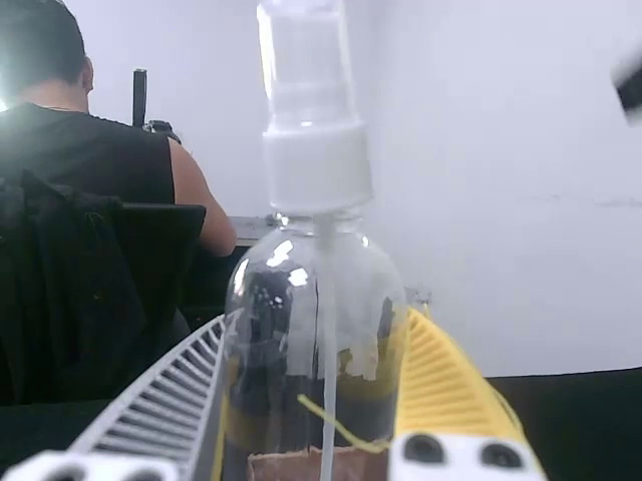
The distance from the camera to the bottle near (312, 342) comes out to 9.8 cm.
Looking through the camera, the spot at pixel (306, 236) is about 10.0 cm away.
Measured point to point, the spot at pixel (369, 319) and the spot at pixel (306, 236) are 2.3 cm apart.
The spot at pixel (190, 362) is at a depth of 10.1 cm.
Of the spot at pixel (369, 319) and the spot at pixel (446, 138), nearest the camera position is the spot at pixel (369, 319).
Comparing the spot at pixel (488, 339) and the spot at pixel (568, 360), the smaller distance from the camera belongs to the spot at pixel (568, 360).
